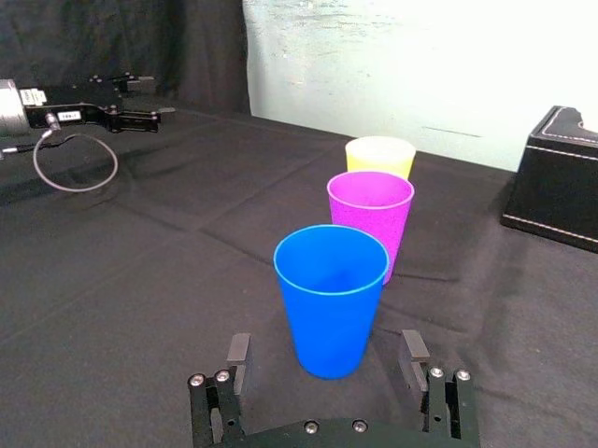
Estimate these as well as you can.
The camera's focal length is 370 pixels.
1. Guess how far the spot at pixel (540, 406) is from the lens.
Approximately 213mm
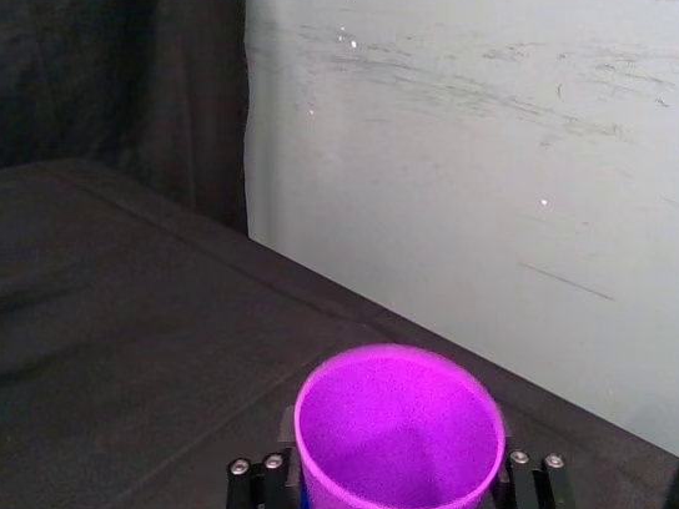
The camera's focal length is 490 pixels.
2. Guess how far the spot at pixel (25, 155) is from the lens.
Approximately 716mm
